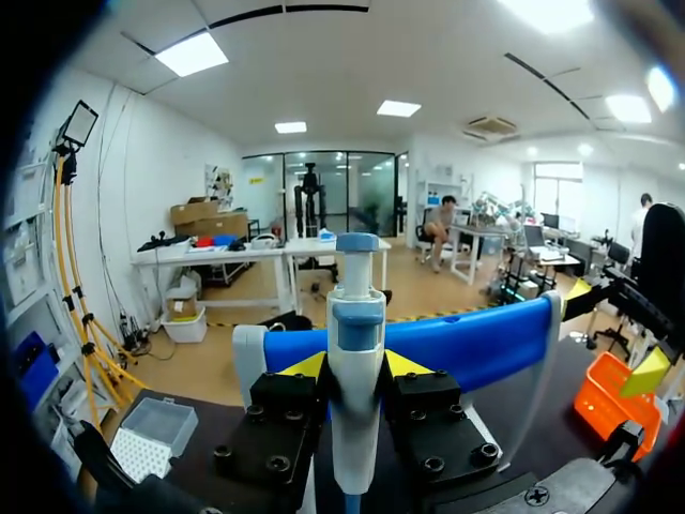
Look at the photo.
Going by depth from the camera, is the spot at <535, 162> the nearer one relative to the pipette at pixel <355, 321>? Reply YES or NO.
NO
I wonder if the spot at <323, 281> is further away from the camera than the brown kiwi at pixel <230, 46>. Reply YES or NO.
no brown kiwi in view
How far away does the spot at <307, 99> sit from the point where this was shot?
approximately 2.61 m
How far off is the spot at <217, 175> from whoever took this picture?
approximately 3.56 m
